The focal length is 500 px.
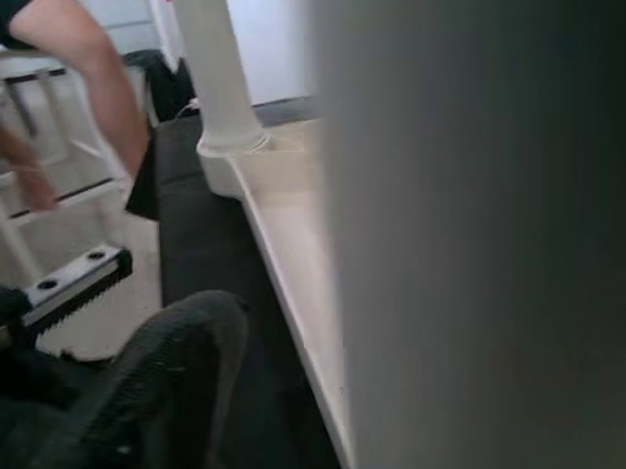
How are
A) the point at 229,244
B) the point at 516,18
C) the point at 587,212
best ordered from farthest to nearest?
the point at 229,244
the point at 516,18
the point at 587,212

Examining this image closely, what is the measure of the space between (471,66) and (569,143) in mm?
22

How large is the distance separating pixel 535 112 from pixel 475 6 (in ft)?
0.070

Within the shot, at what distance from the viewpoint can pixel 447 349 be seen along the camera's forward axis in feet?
0.257

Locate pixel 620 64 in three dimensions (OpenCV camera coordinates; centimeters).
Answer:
(4.7, -2.6, 7.3)

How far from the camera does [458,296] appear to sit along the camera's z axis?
10.7 cm

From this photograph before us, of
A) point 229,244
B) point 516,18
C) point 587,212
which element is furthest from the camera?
point 229,244

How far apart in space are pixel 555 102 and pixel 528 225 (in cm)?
2.3

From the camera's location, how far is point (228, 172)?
0.363m

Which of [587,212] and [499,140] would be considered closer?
[587,212]

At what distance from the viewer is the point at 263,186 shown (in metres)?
0.348

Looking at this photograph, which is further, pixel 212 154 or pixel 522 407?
pixel 212 154

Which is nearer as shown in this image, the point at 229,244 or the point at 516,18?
the point at 516,18

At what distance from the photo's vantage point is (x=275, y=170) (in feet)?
1.179

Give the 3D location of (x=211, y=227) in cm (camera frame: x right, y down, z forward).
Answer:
(-7.3, -0.5, 36.3)

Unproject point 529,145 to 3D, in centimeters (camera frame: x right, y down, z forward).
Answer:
(3.8, -1.6, 8.5)

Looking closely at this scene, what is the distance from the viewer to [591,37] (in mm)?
75

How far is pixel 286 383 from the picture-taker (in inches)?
9.03

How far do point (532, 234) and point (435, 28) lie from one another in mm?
43

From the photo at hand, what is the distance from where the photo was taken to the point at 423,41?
9.7 cm

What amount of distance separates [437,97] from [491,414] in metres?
0.060

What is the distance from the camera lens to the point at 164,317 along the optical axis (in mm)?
86
